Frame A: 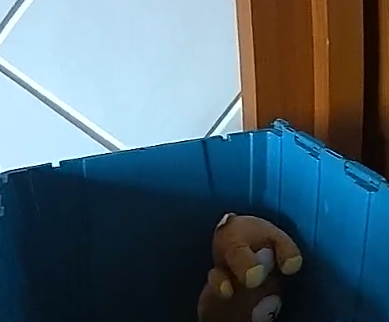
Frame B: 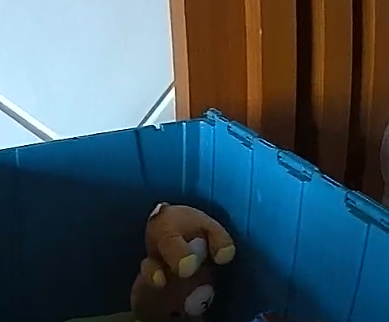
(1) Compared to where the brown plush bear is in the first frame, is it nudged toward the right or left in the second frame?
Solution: Left
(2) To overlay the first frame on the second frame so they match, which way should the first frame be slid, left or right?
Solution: Left
